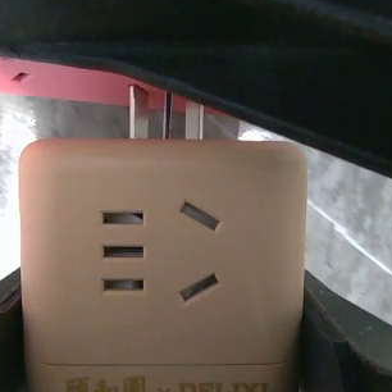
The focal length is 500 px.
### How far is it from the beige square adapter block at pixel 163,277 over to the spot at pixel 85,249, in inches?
I'd say 0.6 inches.

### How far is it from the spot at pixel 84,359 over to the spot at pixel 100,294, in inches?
I'd say 0.5 inches.

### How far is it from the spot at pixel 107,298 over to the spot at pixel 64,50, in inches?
I'd say 1.8 inches.

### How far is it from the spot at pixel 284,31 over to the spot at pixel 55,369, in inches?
I'd say 2.9 inches.

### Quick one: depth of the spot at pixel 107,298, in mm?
It's roughly 95 millimetres from the lens.

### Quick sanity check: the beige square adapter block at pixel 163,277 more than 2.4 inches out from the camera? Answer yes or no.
yes

